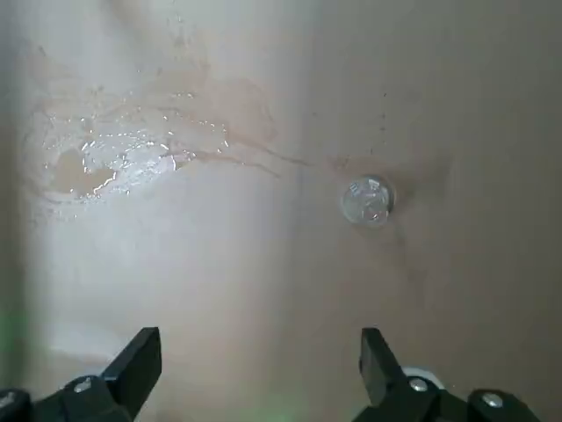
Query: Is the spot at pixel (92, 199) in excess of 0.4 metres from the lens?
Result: Yes
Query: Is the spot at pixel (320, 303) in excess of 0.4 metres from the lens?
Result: Yes
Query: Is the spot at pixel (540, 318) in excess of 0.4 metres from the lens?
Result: Yes
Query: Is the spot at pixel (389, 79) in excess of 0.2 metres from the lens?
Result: Yes
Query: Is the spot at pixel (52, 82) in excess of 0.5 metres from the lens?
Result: Yes
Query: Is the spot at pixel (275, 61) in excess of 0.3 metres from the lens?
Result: Yes
